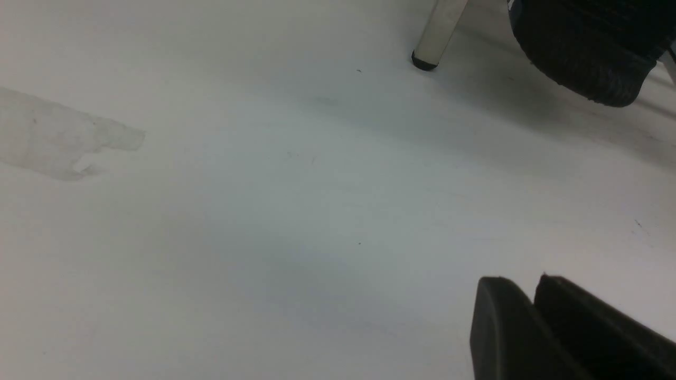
In camera coordinates, point (598, 170) has a depth of 38.0 centimeters.
Relative to the camera, the shelf leg near (438, 31) sits at a depth of 36.9 centimeters.
From the viewpoint of this photo, point (69, 319) is 18.6 centimeters away.
